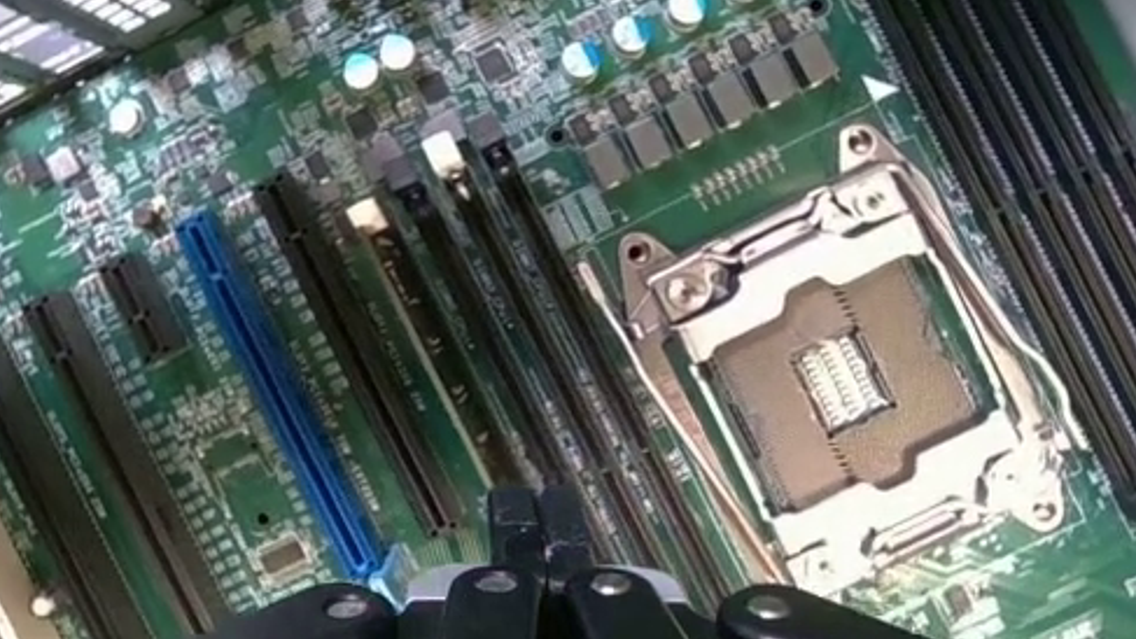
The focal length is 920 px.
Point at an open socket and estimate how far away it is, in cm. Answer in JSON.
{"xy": [838, 385], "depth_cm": 20.7}
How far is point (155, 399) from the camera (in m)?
0.218
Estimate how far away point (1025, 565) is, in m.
0.206
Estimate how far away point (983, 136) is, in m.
0.206
